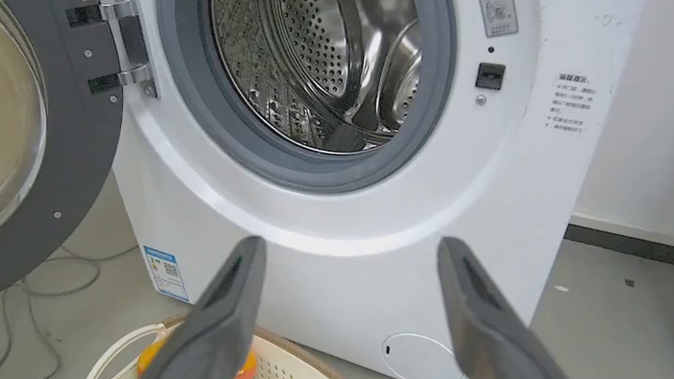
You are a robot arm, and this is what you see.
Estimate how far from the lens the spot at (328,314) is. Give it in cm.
It's about 62.2 cm away.
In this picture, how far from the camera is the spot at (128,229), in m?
1.024 m or so.
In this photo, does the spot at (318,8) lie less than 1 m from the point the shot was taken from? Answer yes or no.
Yes
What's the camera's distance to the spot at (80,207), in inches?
21.0 in from the camera.
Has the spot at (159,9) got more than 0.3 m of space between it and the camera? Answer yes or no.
Yes
